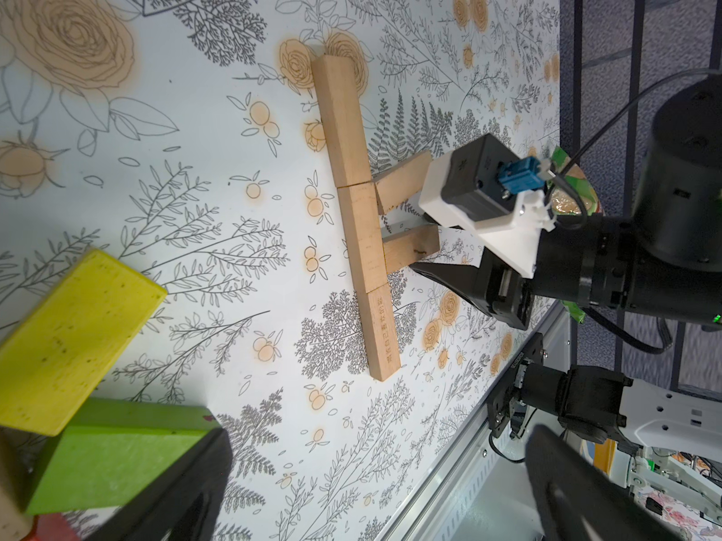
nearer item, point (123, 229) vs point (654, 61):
point (123, 229)
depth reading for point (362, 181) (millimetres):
217
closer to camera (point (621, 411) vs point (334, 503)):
point (334, 503)
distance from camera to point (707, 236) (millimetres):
130
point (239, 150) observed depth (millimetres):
174
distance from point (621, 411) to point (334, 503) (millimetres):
370
